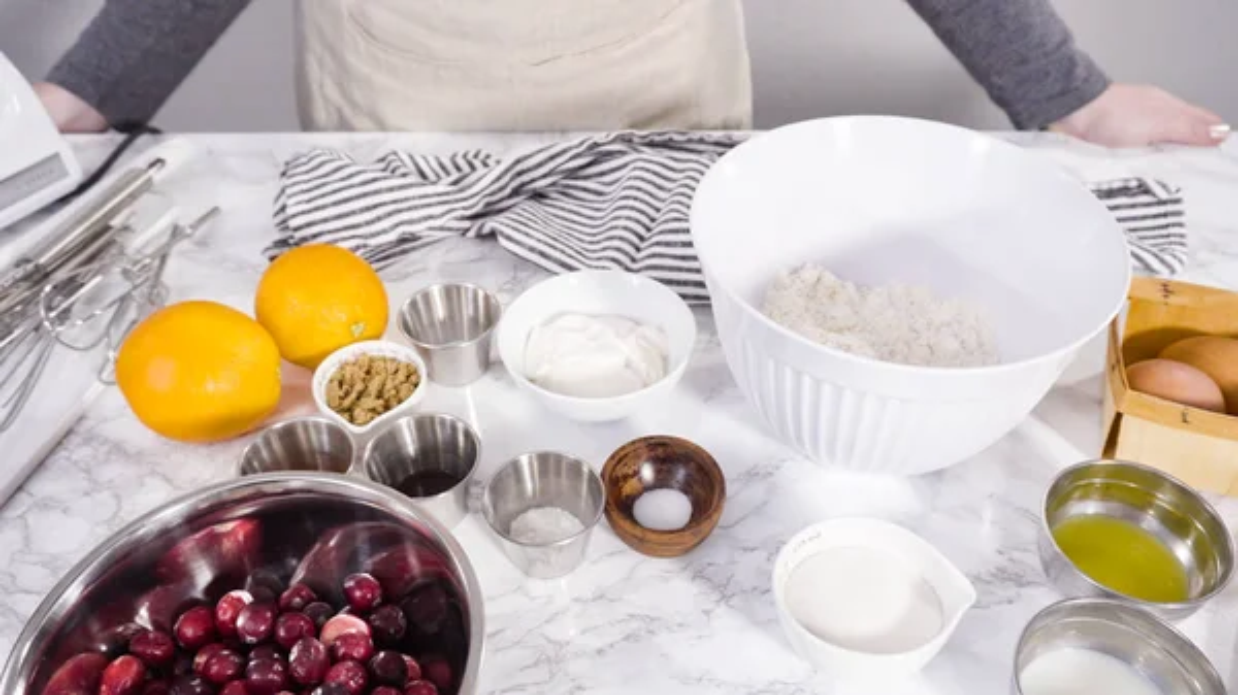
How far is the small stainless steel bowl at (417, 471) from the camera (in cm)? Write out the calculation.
Opposite edges: (365, 446), (469, 509)
Real span ≈ 8.8 cm
Span in pixels = √((469 − 365)² + (509 − 446)²) = 122 px
Focal length ≈ 990 px
Distance = focal length × real span / span in pixels = 990 × 8.8 / 122 = 71.4 cm
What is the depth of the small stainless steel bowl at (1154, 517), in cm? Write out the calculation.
Opposite edges: (1038, 543), (1233, 543)
Real span ≈ 12.9 cm
Span in pixels = 1233 − 1038 = 195 px
Distance = focal length × real span / span in pixels = 990 × 12.9 / 195 = 65.5 cm
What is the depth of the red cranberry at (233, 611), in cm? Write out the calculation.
Opposite edges: (245, 590), (219, 633)
Real span ≈ 3.1 cm
Span in pixels = √((245 − 219)² + (633 − 590)²) = 50 px
Distance = focal length × real span / span in pixels = 990 × 3.1 / 50 = 61.4 cm
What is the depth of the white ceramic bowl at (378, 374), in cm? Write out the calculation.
Opposite edges: (311, 386), (427, 386)
Real span ≈ 8.9 cm
Span in pixels = 427 − 311 = 116 px
Distance = focal length × real span / span in pixels = 990 × 8.9 / 116 = 76.0 cm
